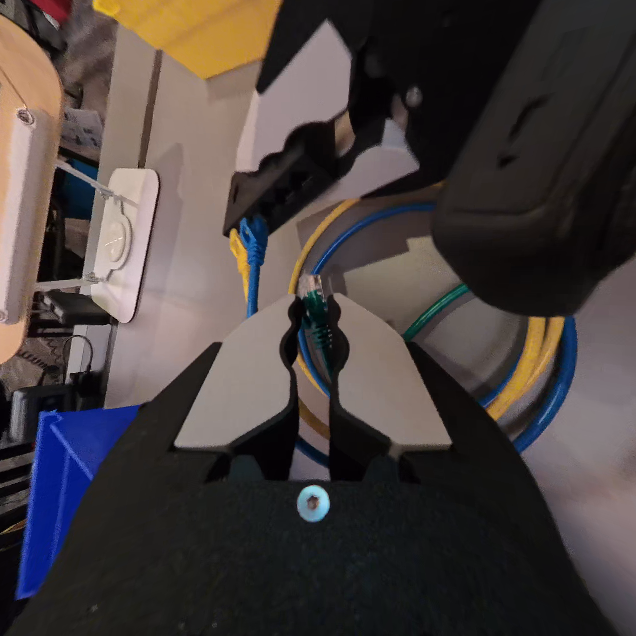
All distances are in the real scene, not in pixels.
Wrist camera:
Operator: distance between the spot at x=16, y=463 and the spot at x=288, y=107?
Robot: 3946 mm
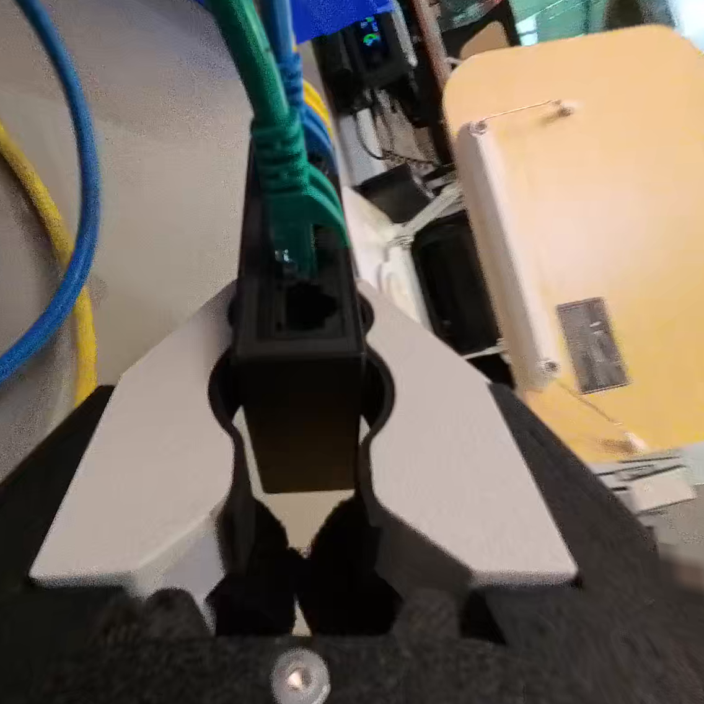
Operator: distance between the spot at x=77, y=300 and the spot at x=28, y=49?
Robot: 102 mm
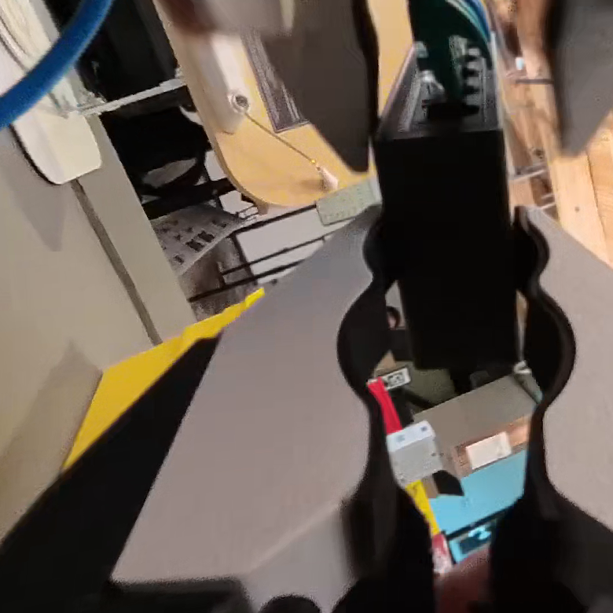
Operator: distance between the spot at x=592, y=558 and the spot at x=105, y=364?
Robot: 395 mm
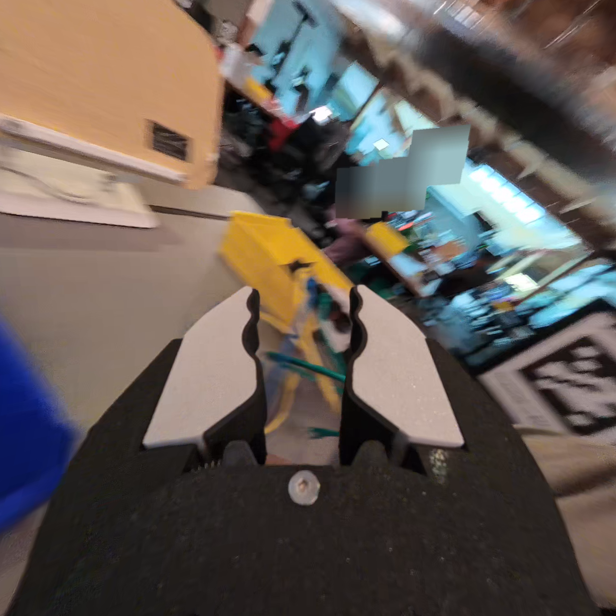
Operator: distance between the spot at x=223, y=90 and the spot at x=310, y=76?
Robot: 1644 mm
